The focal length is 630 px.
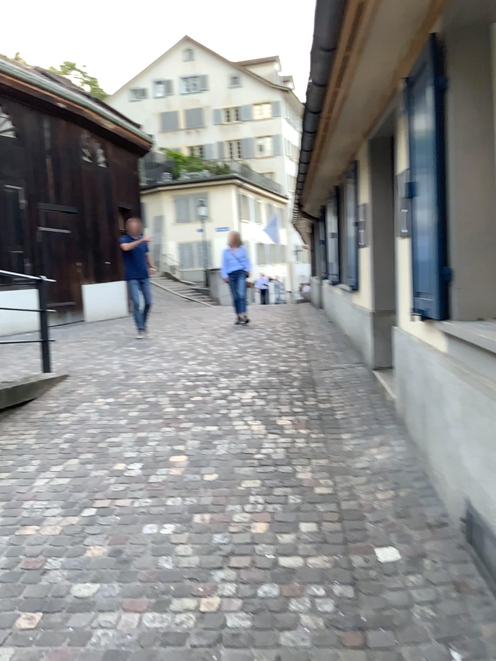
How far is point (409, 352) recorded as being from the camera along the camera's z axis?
3.60m

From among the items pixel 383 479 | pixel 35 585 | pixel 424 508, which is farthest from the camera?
pixel 383 479

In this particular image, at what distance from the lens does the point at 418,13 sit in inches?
108

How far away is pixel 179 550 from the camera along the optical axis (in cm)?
277

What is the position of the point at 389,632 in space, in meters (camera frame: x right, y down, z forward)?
(0.48, 1.02, 2.16)

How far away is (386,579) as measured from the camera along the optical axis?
8.07ft

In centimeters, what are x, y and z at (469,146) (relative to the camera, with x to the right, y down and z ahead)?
(94, -79, 268)

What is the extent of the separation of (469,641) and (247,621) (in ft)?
2.43

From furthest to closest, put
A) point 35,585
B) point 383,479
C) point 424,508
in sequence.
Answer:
point 383,479, point 424,508, point 35,585

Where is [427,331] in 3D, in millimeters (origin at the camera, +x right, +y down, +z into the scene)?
(833, 6, 2934)

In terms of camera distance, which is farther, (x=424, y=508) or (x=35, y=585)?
(x=424, y=508)

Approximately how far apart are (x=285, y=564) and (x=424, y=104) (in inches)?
82.0

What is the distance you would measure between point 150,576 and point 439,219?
1.95 m

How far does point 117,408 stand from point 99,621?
2.72m

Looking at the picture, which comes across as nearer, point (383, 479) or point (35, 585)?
point (35, 585)

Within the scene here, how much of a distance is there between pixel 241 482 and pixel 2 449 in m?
1.71

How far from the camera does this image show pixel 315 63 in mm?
3837

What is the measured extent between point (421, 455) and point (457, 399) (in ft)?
2.99

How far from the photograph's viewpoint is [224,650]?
2.13 meters

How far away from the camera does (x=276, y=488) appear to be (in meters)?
3.35

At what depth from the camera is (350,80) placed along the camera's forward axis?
3.79m

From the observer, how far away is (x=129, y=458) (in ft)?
12.7
